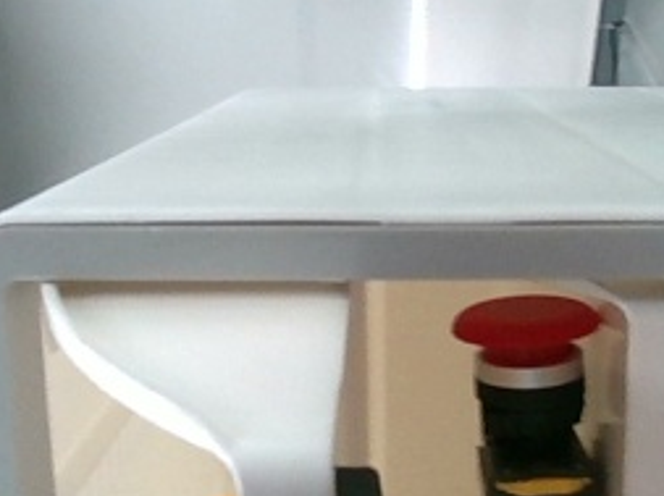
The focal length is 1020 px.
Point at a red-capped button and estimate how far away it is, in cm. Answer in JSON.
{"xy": [518, 329], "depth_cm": 25.8}
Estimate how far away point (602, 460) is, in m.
0.256
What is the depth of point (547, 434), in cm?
26.1
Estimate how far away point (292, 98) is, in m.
0.461
